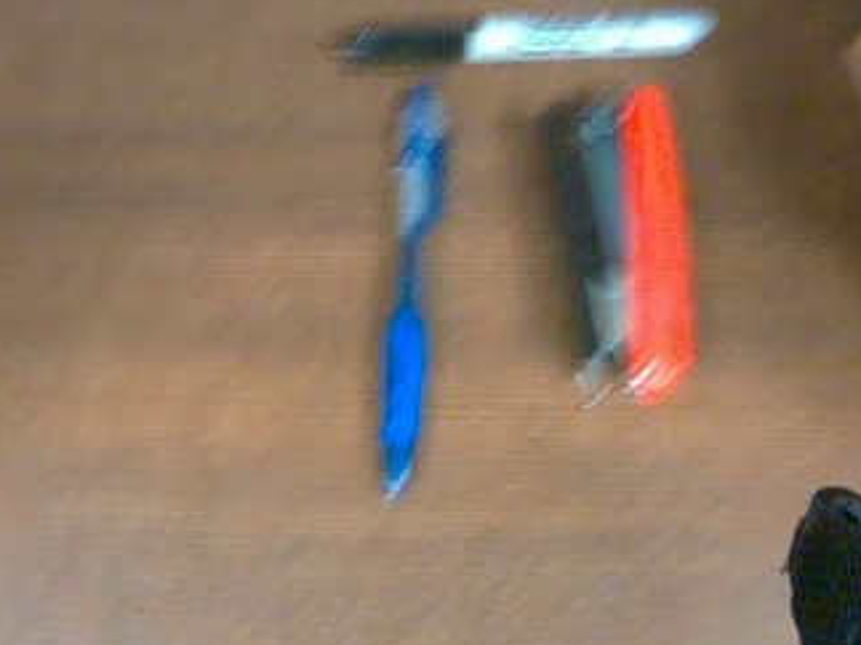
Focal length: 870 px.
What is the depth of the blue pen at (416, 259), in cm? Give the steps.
Actual size: about 14.4 cm
Edge pixels: (405, 489), (426, 82)
Apparent size = sqrt((426 - 405)^2 + (489 - 82)^2) = 408 px
Depth = focal length * actual size / apparent size = 870 * 14.4 / 408 = 30.7 cm
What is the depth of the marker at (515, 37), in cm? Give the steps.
Actual size: about 14.0 cm
Edge pixels: (339, 43), (709, 32)
Apparent size = sqrt((709 - 339)^2 + (43 - 32)^2) = 370 px
Depth = focal length * actual size / apparent size = 870 * 14.0 / 370 = 32.9 cm
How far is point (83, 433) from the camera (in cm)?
28.2
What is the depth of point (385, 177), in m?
0.313
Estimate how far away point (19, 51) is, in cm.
34.2
